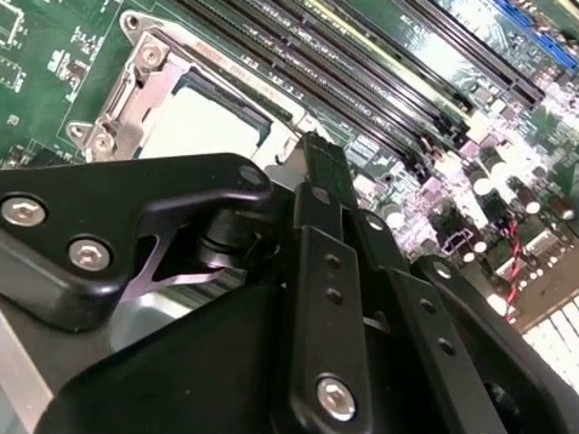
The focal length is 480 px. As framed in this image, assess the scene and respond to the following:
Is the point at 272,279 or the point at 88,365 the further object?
the point at 272,279

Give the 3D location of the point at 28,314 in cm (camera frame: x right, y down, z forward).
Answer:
(-3.9, 1.5, 7.1)

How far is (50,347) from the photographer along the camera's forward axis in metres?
0.069

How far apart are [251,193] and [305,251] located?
2.5 cm

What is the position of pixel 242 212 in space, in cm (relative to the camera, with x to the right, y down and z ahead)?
(-1.1, -0.1, 11.0)

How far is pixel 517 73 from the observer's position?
18.3cm

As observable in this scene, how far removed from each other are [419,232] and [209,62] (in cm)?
12.6

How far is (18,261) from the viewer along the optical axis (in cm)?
6.7

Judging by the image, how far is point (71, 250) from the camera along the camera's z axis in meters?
0.072

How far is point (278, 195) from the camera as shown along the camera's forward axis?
0.401ft

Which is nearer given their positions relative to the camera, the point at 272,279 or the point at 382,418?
the point at 382,418

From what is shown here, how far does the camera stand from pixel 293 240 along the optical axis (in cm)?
9.9

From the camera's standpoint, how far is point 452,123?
0.639 feet

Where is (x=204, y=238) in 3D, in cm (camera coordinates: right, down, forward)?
(-1.9, 0.5, 11.0)

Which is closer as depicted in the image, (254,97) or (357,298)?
(357,298)

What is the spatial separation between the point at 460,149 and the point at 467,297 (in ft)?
0.296

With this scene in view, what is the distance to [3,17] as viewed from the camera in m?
0.179

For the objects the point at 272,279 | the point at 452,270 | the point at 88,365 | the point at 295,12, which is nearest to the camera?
the point at 88,365

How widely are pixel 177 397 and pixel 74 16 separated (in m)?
0.168

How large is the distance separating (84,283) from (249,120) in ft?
0.453

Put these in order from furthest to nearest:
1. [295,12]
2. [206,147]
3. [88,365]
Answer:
[206,147] > [295,12] > [88,365]

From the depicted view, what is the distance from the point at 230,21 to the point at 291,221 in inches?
4.10

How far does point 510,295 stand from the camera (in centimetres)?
22.7
